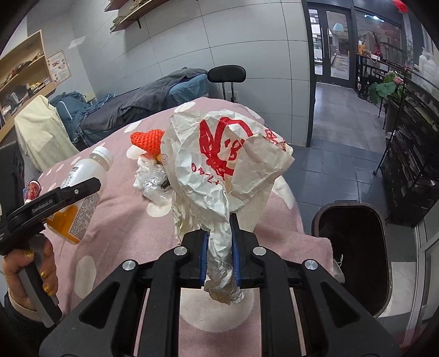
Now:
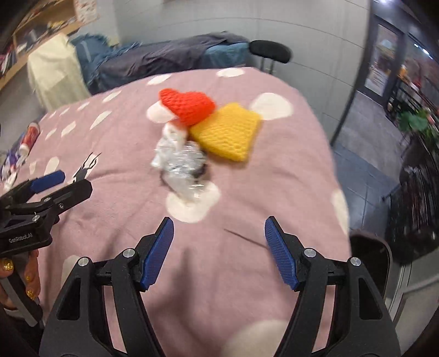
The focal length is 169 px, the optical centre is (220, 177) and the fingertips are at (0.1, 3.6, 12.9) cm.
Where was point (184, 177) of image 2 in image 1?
[154, 188]
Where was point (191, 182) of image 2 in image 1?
[161, 192]
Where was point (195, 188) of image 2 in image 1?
[164, 195]
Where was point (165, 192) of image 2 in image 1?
[146, 204]
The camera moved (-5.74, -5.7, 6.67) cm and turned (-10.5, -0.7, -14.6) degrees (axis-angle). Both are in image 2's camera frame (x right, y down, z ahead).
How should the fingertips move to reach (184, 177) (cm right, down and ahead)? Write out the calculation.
Same point in image 1: (154, 188)
Lens distortion: small
Corrected for the turn = (154, 188) rotated by (10.5, 0.7, 14.6) degrees = (159, 140)
Parallax in y = 140 - 177 = -37 px
Pixels from centre = 140 - 177 = -37 px
Depth = (focal length * move down - pixels from centre * move ahead) / parallax = (169 * (-5.7) - (-37) * 6.67) / (-37) = (-963.3 - (-246.79)) / (-37) = -716.51 / (-37) = 19.4 cm
Right of the camera = (x - centre x) * depth / focal length = (184 - 220) * 19.4 / 169 = -4.1 cm
Down from the camera = (y - centre y) * depth / focal length = (177 - 177) * 19.4 / 169 = 0.0 cm
Offset = (right, down, depth) - fingertips = (-4.1, 0.0, 19.4) - (0.1, 3.6, 12.9) = (-4.2, -3.6, 6.5) cm
Between the fingers? no
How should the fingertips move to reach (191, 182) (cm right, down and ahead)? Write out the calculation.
Same point in image 1: (161, 192)
Lens distortion: small
Corrected for the turn = (161, 192) rotated by (10.5, 0.7, 14.6) degrees = (165, 146)
Parallax in y = 146 - 182 = -36 px
Pixels from centre = 146 - 177 = -31 px
Depth = (focal length * move down - pixels from centre * move ahead) / parallax = (169 * (-5.7) - (-31) * 6.67) / (-36) = (-963.3 - (-206.77)) / (-36) = -756.53 / (-36) = 21.0 cm
Right of the camera = (x - centre x) * depth / focal length = (191 - 220) * 21.0 / 169 = -3.6 cm
Down from the camera = (y - centre y) * depth / focal length = (182 - 177) * 21.0 / 169 = 0.6 cm
Offset = (right, down, depth) - fingertips = (-3.6, 0.6, 21.0) - (0.1, 3.6, 12.9) = (-3.7, -3.0, 8.1) cm
Between the fingers? no
